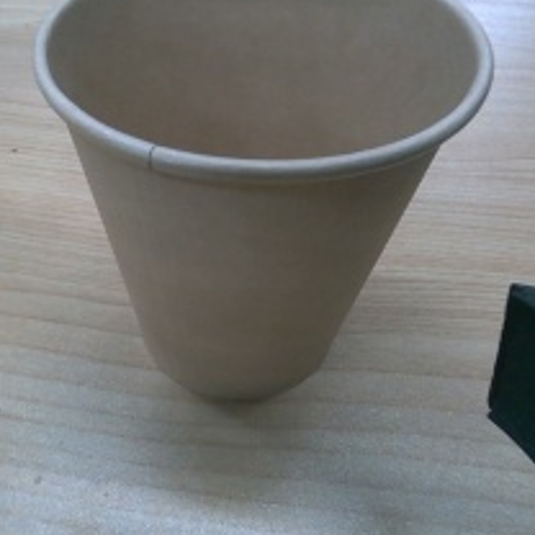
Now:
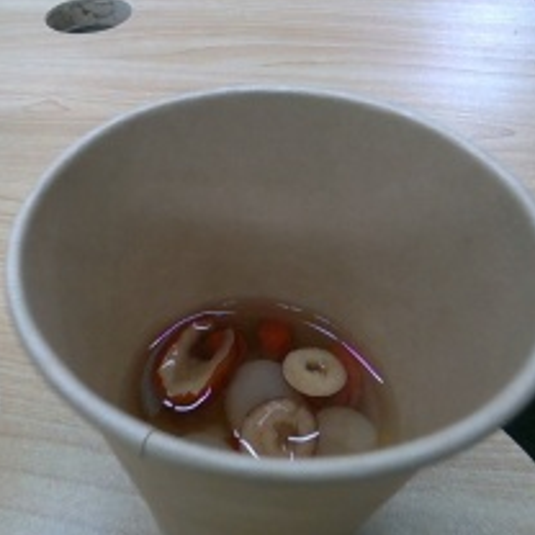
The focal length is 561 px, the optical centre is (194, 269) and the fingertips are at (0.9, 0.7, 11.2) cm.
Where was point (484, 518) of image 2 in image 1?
[437, 353]
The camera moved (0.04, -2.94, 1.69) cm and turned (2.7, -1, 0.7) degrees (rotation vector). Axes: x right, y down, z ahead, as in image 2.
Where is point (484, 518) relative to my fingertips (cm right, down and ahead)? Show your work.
Same point in image 1: (437, 353)
Lens distortion: small
With the camera's turn undone = (437, 353) rotated by (-2.7, 1, -0.7) degrees = (452, 378)
Shift in y = 378 - 518 = -140 px
Pixels from centre = 378 - 269 = 109 px
Depth = (focal length * move down - pixels from centre * move ahead) / shift = (561 * (-2.94) - 109 * 1.69) / (-140) = (-1649.34 - 184.21) / (-140) = -1833.55 / (-140) = 13.1 cm
Right of the camera ~ 6.9 cm
Down from the camera ~ 5.9 cm
From the fingertips = (right, down, depth) - fingertips = (6.9, 5.9, 13.1) - (0.9, 0.7, 11.2) = (6.0, 5.2, 1.9) cm
Would closing now pinch that exact spot? no
